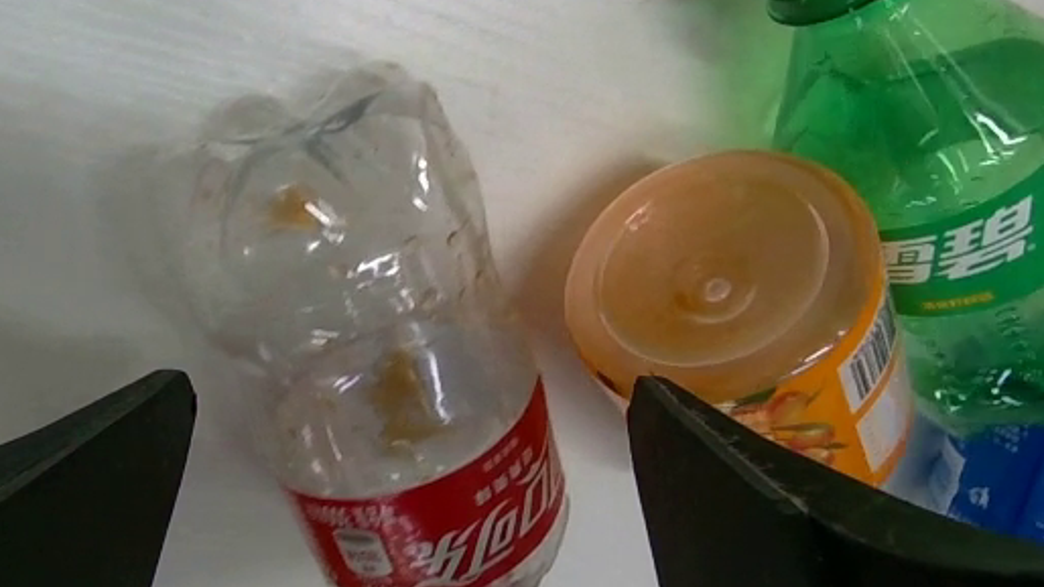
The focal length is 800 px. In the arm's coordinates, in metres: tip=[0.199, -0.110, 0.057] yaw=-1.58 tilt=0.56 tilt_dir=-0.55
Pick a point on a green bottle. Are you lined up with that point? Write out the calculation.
Green bottle: pixel (931, 90)
Going straight down, the gripper lands at: (406, 391)
Error right in the picture: about 0.111 m
Error up in the picture: about 0.051 m
Picture right, in the arm's axes = (cos(yaw), sin(yaw)) = (cos(-1.58), sin(-1.58)) = (-0.009, -1.000)
Picture up, in the arm's axes = (-sin(yaw), cos(yaw)) = (1.000, -0.009)
Move = error right * picture right + error up * picture up = 0.111 * (-0.009, -1.000) + 0.051 * (1.000, -0.009) = (0.050, -0.111) m
Target = tip + move = (0.199, -0.110) + (0.050, -0.111) = (0.249, -0.221) m
Length of the move = sqrt(0.050^2 + (-0.111)^2) = 0.122 m
Lined up (within 0.02 m)? 0.122 >= 0.02, so no
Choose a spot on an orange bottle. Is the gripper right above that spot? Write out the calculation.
Orange bottle: pixel (728, 279)
Going straight down, the gripper lands at: (406, 391)
Error right in the picture: about 0.066 m
Error up in the picture: about 0.017 m
Picture right, in the arm's axes = (cos(yaw), sin(yaw)) = (cos(-1.58), sin(-1.58)) = (-0.009, -1.000)
Picture up, in the arm's axes = (-sin(yaw), cos(yaw)) = (1.000, -0.009)
Move = error right * picture right + error up * picture up = 0.066 * (-0.009, -1.000) + 0.017 * (1.000, -0.009) = (0.016, -0.066) m
Target = tip + move = (0.199, -0.110) + (0.016, -0.066) = (0.215, -0.176) m
Length of the move = sqrt(0.016^2 + (-0.066)^2) = 0.068 m
Lined up (within 0.02 m)? 0.068 >= 0.02, so no
